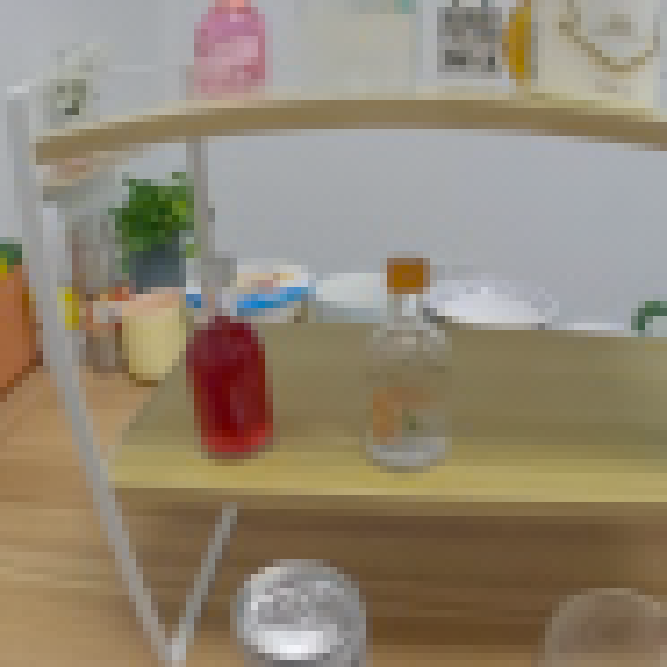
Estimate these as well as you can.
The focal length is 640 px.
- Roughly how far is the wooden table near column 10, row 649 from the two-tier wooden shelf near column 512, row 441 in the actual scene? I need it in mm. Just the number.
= 381
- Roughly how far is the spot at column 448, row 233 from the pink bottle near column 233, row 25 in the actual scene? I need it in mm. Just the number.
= 1836
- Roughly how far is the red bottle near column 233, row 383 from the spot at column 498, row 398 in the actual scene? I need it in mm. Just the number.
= 155
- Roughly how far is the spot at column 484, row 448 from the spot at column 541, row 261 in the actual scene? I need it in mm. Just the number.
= 1902
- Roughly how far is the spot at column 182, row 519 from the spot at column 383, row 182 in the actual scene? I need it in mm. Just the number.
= 1712
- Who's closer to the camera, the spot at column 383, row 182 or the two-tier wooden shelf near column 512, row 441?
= two-tier wooden shelf near column 512, row 441
